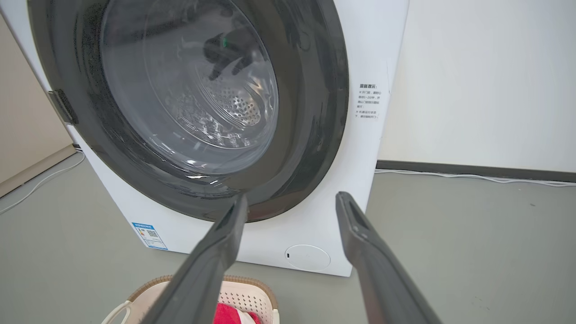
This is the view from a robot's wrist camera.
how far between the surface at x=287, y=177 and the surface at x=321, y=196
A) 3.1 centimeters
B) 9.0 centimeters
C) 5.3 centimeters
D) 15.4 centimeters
B) 9.0 centimeters
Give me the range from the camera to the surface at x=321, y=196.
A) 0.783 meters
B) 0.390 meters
B) 0.390 meters
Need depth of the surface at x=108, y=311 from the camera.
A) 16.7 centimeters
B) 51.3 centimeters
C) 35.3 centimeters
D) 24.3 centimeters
B) 51.3 centimeters
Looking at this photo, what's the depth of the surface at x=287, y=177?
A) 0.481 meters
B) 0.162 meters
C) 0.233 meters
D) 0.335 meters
D) 0.335 meters
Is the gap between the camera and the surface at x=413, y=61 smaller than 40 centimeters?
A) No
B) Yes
A) No
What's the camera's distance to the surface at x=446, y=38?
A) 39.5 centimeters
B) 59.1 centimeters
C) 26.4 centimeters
B) 59.1 centimeters
